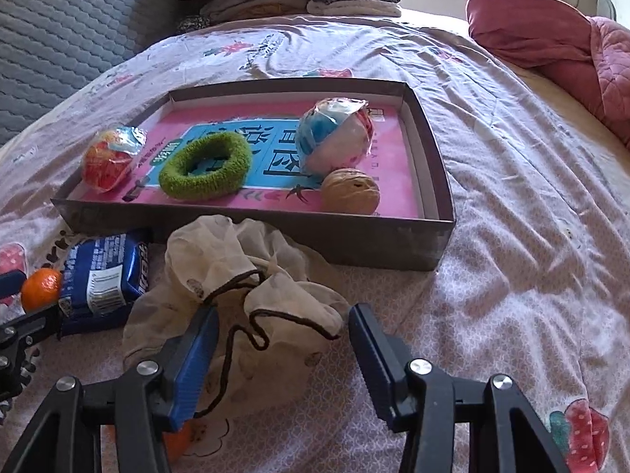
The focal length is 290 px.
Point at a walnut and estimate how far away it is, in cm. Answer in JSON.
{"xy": [351, 189], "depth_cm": 15.5}
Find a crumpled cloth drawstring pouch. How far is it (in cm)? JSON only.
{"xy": [240, 297], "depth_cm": 10.7}
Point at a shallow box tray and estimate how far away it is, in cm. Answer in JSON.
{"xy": [382, 245], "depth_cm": 14.4}
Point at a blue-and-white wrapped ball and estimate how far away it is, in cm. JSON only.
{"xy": [335, 137], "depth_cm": 17.1}
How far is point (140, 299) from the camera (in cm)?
12.2
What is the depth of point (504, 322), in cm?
11.6
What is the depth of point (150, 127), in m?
0.316
